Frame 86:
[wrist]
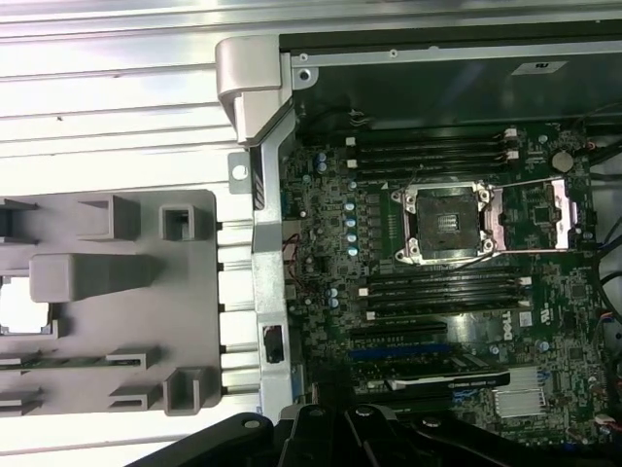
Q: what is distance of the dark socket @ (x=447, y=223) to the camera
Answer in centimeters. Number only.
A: 35.7
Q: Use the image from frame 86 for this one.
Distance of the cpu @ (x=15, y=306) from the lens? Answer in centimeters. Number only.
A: 34.8
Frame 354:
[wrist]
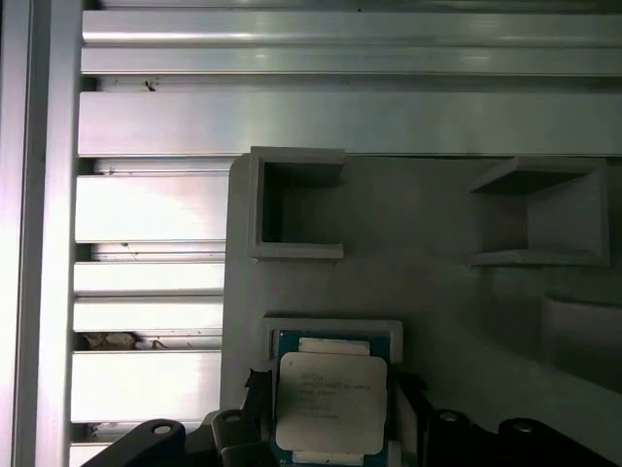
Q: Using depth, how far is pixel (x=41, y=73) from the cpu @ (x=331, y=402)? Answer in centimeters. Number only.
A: 19.8
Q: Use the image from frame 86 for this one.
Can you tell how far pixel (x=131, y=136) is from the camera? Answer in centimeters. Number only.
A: 37.8
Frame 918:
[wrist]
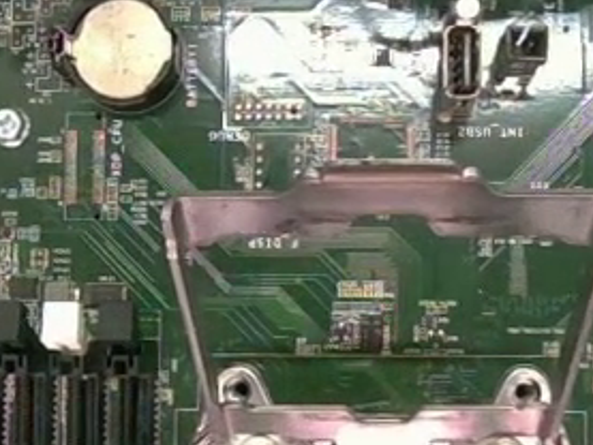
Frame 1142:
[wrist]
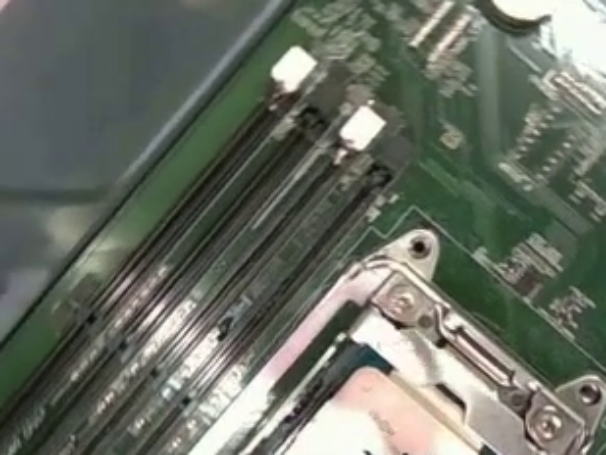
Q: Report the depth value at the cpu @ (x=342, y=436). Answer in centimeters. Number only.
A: 18.8
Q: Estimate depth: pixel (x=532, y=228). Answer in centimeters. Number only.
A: 19.0
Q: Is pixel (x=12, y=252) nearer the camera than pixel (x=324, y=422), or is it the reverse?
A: pixel (x=12, y=252)
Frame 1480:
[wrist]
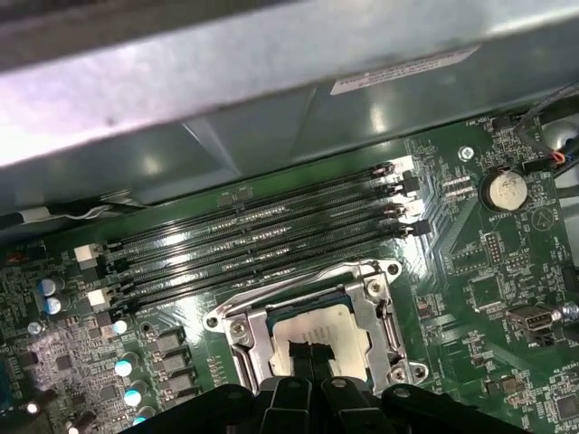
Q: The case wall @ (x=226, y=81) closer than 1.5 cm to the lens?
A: No
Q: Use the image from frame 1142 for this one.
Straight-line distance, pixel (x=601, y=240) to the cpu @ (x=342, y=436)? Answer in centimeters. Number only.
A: 8.0
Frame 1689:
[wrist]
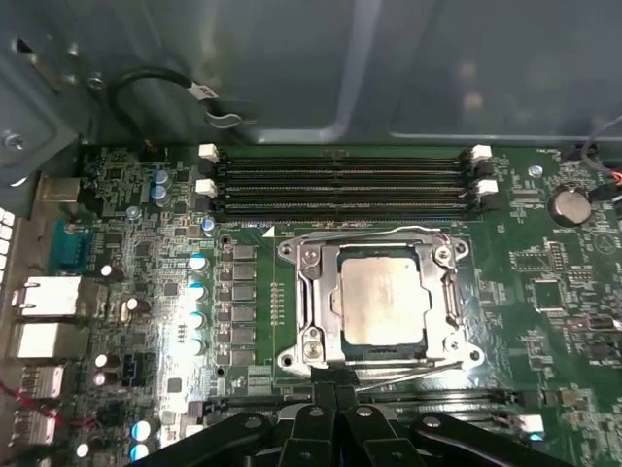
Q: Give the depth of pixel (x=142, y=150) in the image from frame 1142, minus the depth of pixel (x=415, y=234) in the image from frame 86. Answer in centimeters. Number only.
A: -17.1
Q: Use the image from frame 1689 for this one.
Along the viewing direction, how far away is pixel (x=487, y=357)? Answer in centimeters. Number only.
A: 19.5
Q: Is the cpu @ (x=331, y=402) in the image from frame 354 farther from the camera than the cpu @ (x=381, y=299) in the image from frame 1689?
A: No
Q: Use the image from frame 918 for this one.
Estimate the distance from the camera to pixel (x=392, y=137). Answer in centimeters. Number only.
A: 17.0
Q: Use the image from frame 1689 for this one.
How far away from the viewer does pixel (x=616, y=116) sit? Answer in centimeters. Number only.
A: 20.5
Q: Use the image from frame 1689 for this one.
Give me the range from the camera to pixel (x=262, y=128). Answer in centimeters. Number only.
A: 21.7
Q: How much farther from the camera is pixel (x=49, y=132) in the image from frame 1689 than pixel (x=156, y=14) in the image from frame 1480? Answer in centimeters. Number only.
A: 12.7
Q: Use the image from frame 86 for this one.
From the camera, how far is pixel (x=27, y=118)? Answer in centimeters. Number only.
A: 37.7
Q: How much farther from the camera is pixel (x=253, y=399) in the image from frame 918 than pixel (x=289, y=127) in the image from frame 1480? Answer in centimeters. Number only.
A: 7.0
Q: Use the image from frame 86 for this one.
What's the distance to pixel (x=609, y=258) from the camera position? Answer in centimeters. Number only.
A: 37.6
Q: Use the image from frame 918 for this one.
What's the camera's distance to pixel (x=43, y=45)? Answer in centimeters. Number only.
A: 17.8
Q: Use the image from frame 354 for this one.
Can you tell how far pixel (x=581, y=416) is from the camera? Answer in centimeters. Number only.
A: 16.9
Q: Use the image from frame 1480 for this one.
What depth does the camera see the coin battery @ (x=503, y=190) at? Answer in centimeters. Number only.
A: 17.9
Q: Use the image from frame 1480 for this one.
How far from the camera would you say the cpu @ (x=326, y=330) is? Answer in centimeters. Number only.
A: 17.4
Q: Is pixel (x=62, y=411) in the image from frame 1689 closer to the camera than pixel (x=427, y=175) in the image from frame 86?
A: Yes
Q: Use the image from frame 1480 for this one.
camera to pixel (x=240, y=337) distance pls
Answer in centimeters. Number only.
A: 17.5
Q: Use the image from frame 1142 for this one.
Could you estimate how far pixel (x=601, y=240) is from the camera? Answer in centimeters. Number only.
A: 18.9
